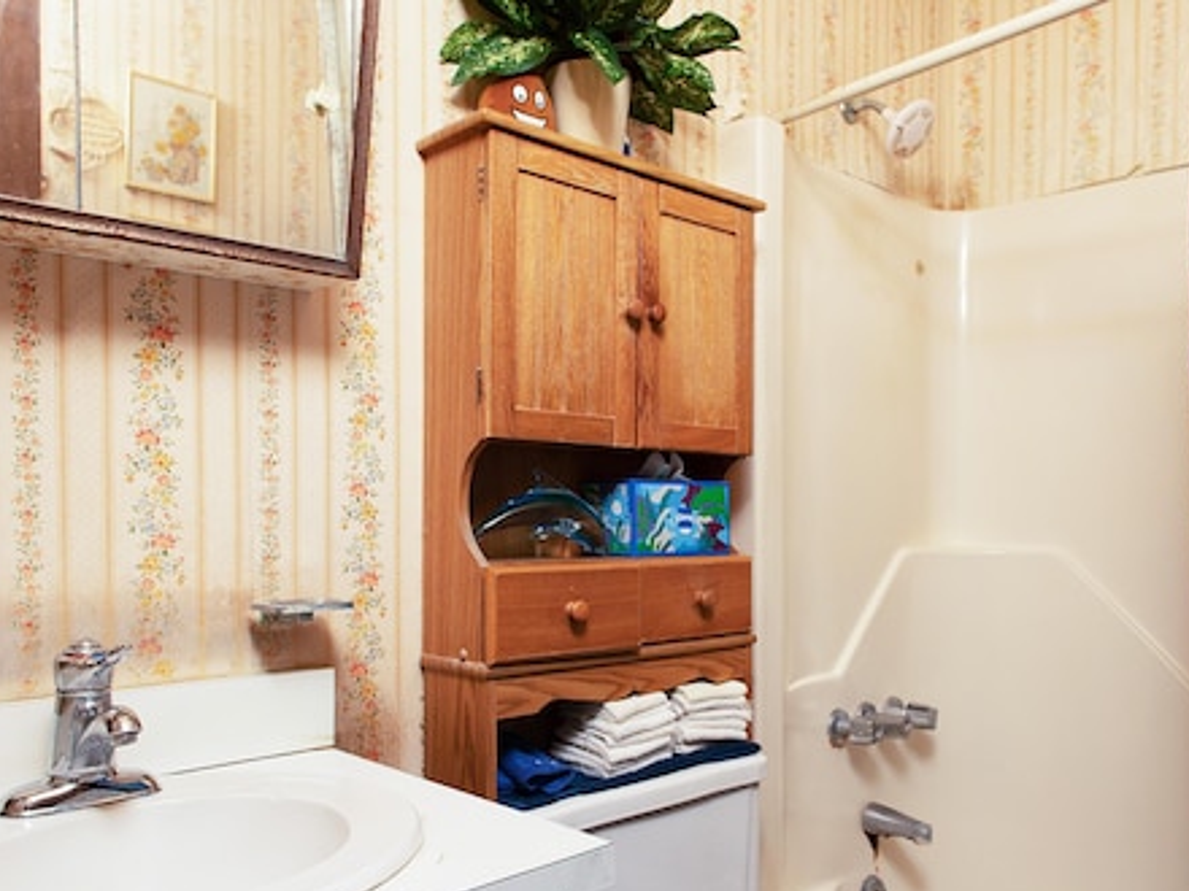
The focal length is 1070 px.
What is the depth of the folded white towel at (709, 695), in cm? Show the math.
Edges: (669, 697), (749, 693)
Physical size ≈ 11.9 cm
Size in the image = √((749 - 669)² + (697 - 693)²) = 80 px
Distance = focal length · physical size / size in the image = 1070 · 11.9 / 80 = 159.2 cm
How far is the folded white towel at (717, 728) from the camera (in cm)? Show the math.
Edges: (674, 733), (750, 726)
Physical size ≈ 11.3 cm
Size in the image = √((750 - 674)² + (733 - 726)²) = 76 px
Distance = focal length · physical size / size in the image = 1070 · 11.3 / 76 = 159.1 cm
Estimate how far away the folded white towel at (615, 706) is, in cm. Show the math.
Edges: (575, 715), (668, 696)
Physical size ≈ 13.2 cm
Size in the image = √((668 - 575)² + (715 - 696)²) = 95 px
Distance = focal length · physical size / size in the image = 1070 · 13.2 / 95 = 148.7 cm
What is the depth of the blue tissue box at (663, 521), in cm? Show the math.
Edges: (599, 517), (731, 515)
Physical size ≈ 19.7 cm
Size in the image = √((731 - 599)² + (517 - 515)²) = 132 px
Distance = focal length · physical size / size in the image = 1070 · 19.7 / 132 = 159.7 cm
